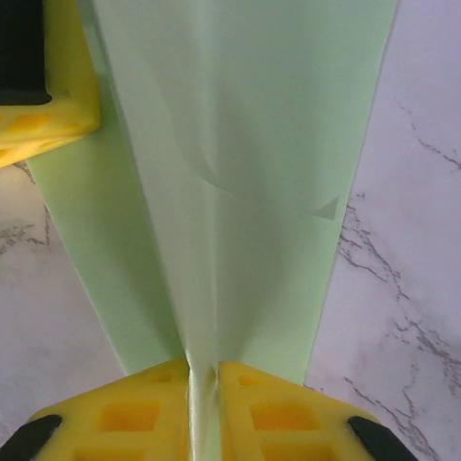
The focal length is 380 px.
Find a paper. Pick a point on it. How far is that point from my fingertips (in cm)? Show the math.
Where the fingertips would meet: at (206, 379), depth ≈ 9.3 cm
Paper: at (244, 95), depth ≈ 11.0 cm
Forward = object depth - fingertip depth = 11.0 - 9.3 = 1.7 cm
Right of the fingertips ≈ 1.1 cm
Down from the fingertips ≈ -7.6 cm
Distance = √(forward² + right² + down²) = √(1.7² + 1.1² + (-7.6)²) = 7.9 cm
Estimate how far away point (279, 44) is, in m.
0.11
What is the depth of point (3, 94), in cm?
6.3
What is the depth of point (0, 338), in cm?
10.0
